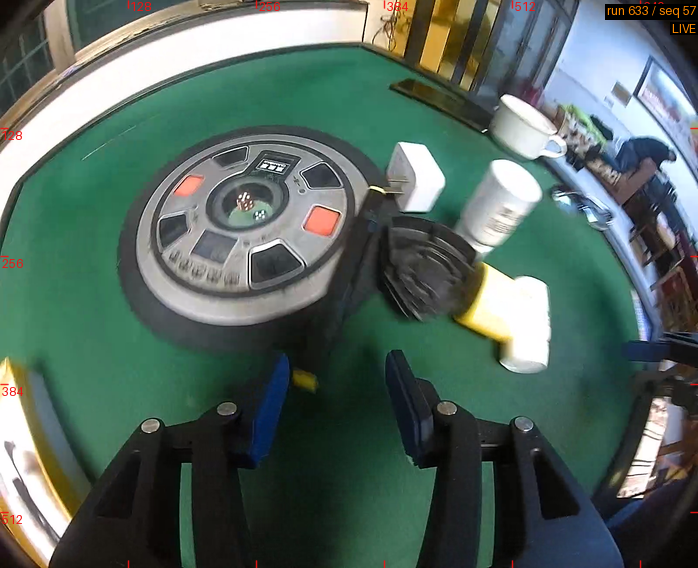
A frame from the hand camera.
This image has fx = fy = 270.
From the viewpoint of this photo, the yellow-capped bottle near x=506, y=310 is 13.2 centimetres away.
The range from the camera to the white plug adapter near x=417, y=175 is 16.5 centimetres.
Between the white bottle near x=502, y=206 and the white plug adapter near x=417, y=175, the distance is 6.3 centimetres.
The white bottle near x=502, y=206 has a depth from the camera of 12.5 centimetres.
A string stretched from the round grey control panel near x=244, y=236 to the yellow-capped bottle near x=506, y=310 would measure 17.2 centimetres.
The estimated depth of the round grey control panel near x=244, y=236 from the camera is 17.4 centimetres.
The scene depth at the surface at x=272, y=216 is 18.3 centimetres.
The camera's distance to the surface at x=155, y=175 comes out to 19.9 centimetres.
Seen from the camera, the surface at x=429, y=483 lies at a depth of 11.6 centimetres.
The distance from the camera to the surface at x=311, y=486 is 11.3 centimetres.
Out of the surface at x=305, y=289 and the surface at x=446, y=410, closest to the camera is the surface at x=446, y=410.
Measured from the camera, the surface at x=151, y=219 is 17.6 centimetres away.
